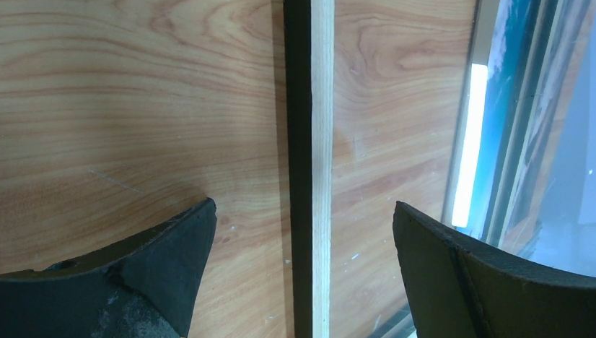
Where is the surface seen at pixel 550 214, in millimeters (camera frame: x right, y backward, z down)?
(577, -687, 103)

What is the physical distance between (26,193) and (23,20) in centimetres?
5.6

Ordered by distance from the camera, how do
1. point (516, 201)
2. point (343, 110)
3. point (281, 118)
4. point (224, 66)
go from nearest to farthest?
1. point (224, 66)
2. point (281, 118)
3. point (343, 110)
4. point (516, 201)

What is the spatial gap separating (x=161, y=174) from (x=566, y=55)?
0.582m

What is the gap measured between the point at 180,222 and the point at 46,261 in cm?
5.4

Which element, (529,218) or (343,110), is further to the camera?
(529,218)

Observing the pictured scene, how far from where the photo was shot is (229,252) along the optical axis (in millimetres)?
169

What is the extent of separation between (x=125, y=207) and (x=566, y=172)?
0.823 meters

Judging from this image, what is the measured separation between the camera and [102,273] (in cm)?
6.9

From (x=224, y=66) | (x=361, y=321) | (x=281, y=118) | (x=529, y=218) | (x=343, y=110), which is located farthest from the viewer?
(x=529, y=218)

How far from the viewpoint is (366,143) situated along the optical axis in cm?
21.7

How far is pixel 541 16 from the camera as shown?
34.7 centimetres

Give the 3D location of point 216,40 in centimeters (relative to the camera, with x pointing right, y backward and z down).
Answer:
(-3.5, -13.5, -5.6)

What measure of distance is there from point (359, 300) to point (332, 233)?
0.090 m

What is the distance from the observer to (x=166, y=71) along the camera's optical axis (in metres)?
0.126

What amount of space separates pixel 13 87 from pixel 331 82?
5.25 inches

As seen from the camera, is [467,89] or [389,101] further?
[467,89]

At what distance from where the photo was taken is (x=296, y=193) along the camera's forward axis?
0.611 ft

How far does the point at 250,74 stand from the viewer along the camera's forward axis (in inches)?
5.87

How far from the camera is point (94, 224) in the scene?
4.89 inches

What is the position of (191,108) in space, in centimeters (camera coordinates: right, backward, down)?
(-4.6, -13.6, -2.6)

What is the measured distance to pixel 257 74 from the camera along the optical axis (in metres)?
0.152

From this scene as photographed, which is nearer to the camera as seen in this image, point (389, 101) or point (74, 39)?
point (74, 39)
